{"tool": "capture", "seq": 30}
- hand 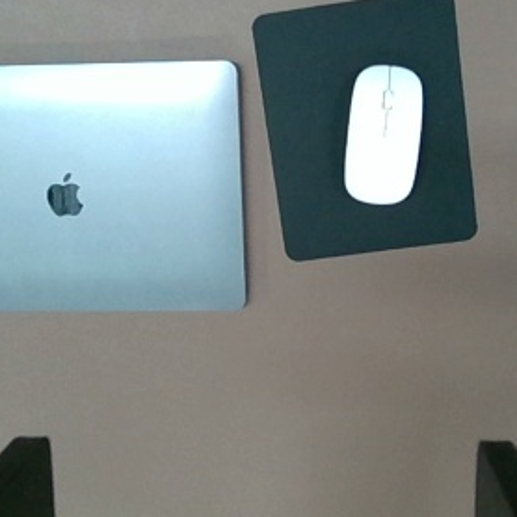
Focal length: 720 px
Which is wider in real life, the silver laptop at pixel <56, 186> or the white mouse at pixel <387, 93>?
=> The silver laptop.
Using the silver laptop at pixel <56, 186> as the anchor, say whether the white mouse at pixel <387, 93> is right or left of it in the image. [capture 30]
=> Right.
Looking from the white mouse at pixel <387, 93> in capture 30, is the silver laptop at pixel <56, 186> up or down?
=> Down.
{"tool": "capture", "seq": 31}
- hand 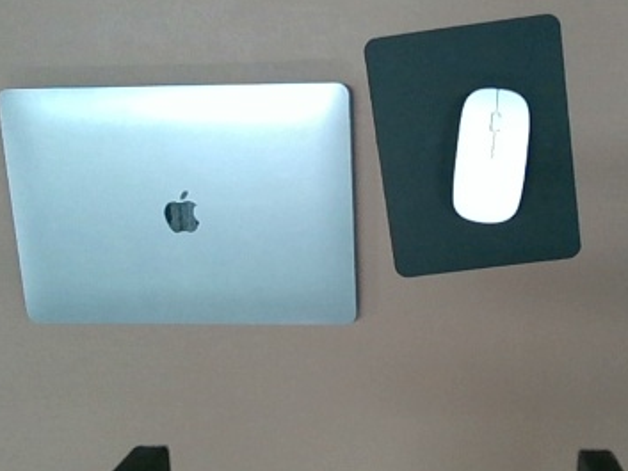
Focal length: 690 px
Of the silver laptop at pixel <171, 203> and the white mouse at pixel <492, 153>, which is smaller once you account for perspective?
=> The white mouse.
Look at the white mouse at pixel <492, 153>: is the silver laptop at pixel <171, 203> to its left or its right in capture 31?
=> Left.
